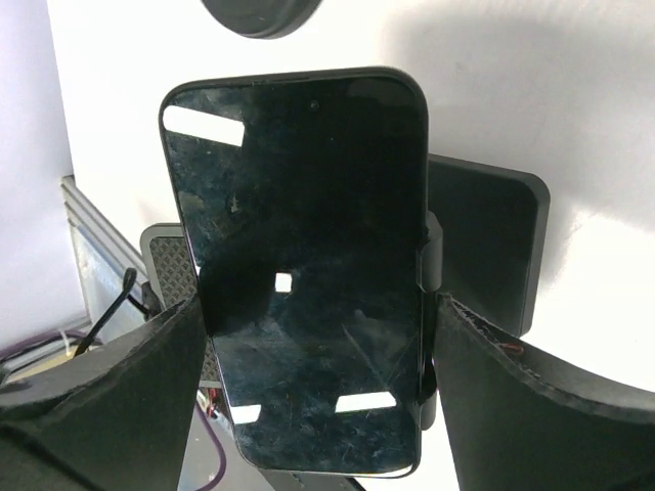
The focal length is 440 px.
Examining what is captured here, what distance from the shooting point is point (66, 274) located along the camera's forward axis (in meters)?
0.63

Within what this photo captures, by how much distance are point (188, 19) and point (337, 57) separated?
128 millimetres

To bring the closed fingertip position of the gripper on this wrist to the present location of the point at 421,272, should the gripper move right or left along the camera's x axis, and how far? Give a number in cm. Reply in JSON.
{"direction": "right", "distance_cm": 2.7}

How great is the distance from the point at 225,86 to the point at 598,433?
10.4cm

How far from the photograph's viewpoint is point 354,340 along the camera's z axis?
13.3 centimetres

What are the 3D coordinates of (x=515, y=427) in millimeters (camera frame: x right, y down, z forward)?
(37, 36, 87)

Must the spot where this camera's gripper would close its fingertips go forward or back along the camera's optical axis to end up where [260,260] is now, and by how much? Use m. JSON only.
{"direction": "back", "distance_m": 0.022}

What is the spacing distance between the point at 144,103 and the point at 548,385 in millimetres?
371

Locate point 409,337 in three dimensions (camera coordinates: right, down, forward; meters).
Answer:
(0.024, 0.027, 0.131)

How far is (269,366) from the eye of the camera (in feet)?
0.46

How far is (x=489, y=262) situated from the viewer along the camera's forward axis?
186 mm

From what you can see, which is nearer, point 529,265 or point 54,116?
point 529,265

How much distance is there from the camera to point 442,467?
27.4 cm

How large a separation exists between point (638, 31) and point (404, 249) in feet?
0.34

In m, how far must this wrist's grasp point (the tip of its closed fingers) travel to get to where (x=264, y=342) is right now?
0.02

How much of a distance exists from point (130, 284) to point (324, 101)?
0.40 metres

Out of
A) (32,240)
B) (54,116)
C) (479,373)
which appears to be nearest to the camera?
(479,373)

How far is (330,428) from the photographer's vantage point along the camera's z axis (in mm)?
149

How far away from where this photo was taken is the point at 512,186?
0.17 m

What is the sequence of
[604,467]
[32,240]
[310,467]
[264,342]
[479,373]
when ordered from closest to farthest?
[604,467] → [479,373] → [264,342] → [310,467] → [32,240]

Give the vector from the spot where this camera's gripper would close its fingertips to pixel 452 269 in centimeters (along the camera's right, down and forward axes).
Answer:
(5.8, -0.8, 4.8)

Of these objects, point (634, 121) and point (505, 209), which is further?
point (505, 209)

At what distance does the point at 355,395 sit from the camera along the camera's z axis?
0.14 m

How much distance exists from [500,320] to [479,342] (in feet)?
0.30

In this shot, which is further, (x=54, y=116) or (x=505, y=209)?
(x=54, y=116)

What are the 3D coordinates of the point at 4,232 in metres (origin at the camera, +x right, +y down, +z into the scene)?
(-0.397, -0.016, 0.538)

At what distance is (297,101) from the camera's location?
4.25 inches
